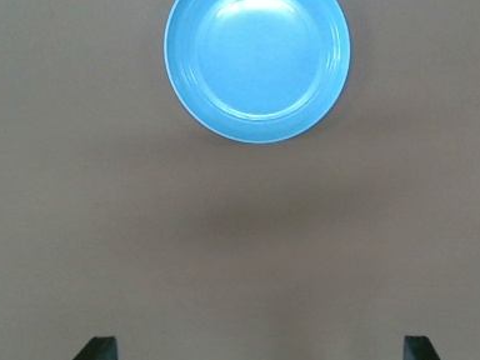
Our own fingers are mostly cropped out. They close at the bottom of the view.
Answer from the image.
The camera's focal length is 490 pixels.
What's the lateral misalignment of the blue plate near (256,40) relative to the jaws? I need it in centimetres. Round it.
3 cm to the left.
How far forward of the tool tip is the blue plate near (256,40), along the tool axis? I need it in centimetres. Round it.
38 cm.
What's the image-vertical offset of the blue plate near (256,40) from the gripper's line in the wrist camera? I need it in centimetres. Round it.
16 cm up.
